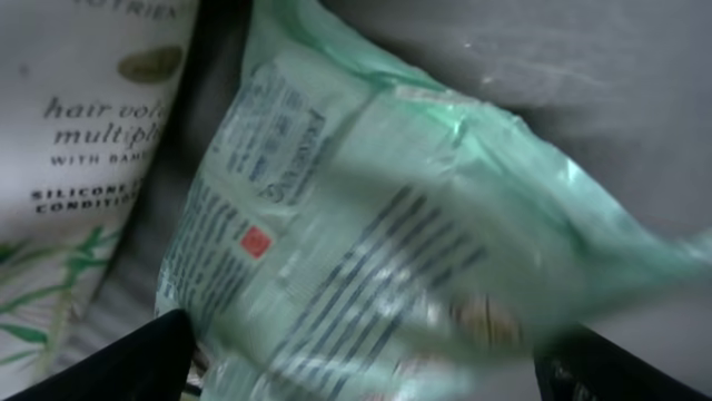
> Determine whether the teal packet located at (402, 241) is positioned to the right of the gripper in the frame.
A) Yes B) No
A
